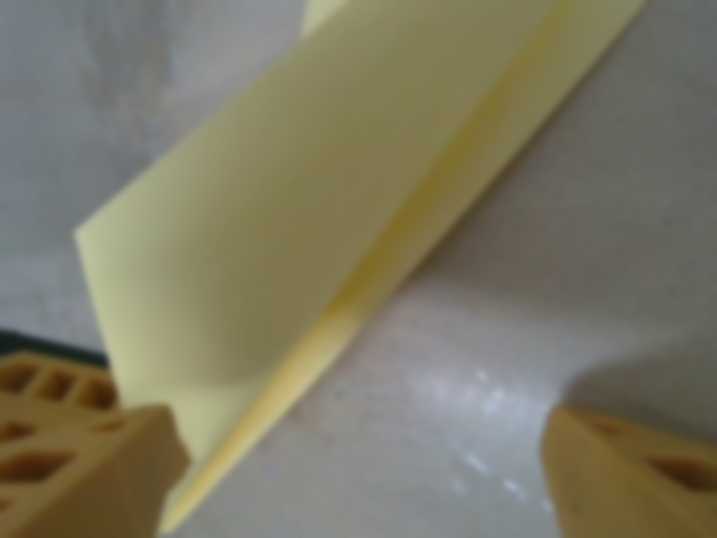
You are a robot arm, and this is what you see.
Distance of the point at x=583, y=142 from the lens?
81 mm.
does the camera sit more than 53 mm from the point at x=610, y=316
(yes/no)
Yes.
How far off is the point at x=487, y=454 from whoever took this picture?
107 mm.
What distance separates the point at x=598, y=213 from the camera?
82 mm.
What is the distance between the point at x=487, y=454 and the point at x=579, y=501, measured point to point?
29 mm.
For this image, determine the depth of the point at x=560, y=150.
84 mm.
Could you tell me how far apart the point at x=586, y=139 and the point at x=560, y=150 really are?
5 mm.
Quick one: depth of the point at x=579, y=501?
80 mm.
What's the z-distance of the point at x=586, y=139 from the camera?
81 mm.
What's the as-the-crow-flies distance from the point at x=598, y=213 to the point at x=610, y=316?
20 mm.
